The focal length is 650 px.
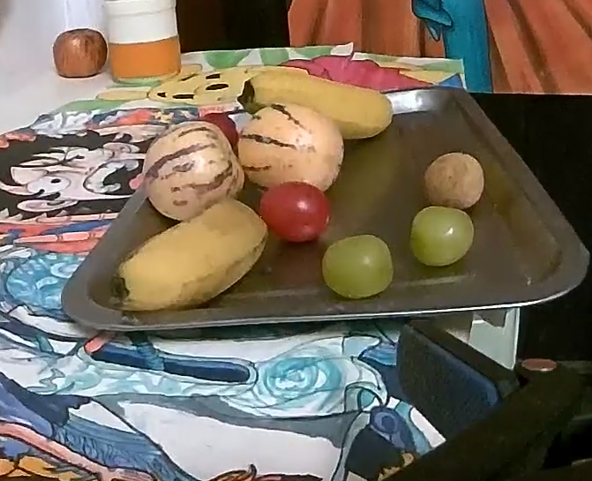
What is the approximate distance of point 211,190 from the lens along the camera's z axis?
0.319m

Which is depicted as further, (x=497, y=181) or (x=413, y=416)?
(x=497, y=181)

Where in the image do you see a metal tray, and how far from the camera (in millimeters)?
(520, 292), 221 millimeters

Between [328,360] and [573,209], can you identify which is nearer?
[328,360]

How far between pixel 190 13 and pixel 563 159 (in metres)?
0.590

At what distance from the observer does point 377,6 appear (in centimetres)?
91.2

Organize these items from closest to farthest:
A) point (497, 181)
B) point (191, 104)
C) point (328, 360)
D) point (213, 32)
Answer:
point (328, 360)
point (497, 181)
point (191, 104)
point (213, 32)

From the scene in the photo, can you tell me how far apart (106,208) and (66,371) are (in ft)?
0.529

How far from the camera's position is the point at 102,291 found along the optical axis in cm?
25.6

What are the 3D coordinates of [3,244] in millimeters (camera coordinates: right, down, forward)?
(-147, 4, 312)

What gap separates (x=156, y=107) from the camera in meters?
0.593

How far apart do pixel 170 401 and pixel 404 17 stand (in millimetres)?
818

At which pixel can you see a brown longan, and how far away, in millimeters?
(454, 179), 305 millimeters

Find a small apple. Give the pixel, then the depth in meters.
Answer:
[81, 54], 0.721 meters

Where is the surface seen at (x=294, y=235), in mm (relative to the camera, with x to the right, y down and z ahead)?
(-1, -2, 296)

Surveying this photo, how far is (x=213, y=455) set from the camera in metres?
0.185

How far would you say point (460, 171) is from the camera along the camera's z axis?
0.305m

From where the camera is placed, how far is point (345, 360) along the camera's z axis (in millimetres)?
221

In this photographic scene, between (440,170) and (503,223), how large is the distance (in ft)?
0.129

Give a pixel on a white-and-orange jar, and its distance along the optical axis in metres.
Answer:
[143, 41], 0.669 metres

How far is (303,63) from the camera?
690mm
